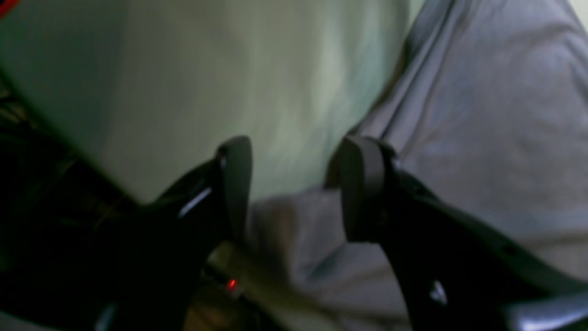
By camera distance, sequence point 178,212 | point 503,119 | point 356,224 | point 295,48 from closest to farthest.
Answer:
1. point 178,212
2. point 356,224
3. point 295,48
4. point 503,119

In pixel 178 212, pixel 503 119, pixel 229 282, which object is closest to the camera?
pixel 178 212

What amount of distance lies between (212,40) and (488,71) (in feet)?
0.805

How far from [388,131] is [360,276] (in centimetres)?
11.0

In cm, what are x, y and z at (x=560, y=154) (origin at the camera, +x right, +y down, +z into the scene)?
(24.9, -1.3, 23.4)

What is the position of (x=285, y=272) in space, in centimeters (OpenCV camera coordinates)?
(-0.8, 6.8, 16.2)

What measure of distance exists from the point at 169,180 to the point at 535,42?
14.27 inches

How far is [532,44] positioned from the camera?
248 mm

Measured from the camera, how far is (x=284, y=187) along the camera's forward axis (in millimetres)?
171

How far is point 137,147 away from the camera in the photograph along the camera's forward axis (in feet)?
0.506

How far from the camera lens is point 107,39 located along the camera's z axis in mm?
160

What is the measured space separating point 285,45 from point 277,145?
0.078m

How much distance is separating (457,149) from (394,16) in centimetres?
12.6

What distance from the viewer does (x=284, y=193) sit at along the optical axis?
0.558 ft

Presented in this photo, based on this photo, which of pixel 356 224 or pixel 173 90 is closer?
pixel 356 224

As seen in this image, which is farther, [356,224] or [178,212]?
[356,224]

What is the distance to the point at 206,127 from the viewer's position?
16.5cm

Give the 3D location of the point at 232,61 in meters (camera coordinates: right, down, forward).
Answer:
(-0.047, -0.075, 0.177)

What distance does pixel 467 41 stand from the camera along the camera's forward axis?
231mm

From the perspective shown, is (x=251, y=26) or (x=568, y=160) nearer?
(x=251, y=26)

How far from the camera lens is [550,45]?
254 mm

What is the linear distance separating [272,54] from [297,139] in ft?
0.220

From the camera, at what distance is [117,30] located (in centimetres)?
16.2
